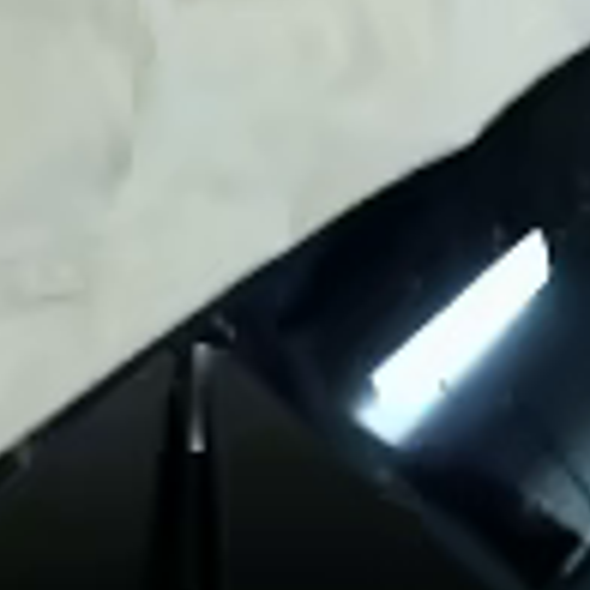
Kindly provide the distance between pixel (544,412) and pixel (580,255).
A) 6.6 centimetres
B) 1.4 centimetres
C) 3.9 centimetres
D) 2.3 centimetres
A) 6.6 centimetres

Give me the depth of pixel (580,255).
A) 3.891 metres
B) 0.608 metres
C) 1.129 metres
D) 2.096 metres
B) 0.608 metres

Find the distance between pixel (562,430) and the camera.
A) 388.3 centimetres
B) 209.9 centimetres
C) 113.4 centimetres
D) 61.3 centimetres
D) 61.3 centimetres

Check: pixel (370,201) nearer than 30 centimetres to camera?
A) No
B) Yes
A) No

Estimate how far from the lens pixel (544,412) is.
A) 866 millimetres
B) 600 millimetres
B) 600 millimetres

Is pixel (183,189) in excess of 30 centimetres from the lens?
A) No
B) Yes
B) Yes

